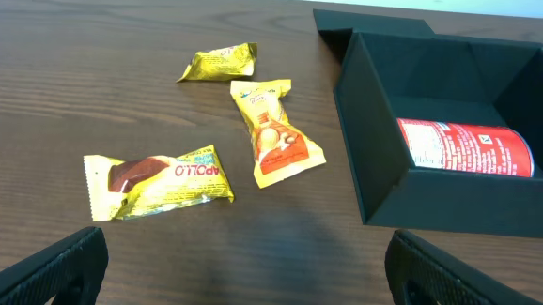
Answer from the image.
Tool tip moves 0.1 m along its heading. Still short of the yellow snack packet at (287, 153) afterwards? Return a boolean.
True

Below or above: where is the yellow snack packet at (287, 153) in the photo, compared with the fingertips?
Above.

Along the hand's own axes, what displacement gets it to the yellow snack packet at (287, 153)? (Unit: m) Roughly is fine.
0.04 m to the right, then 0.06 m down, then 0.17 m forward.

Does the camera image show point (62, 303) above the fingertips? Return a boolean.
False.

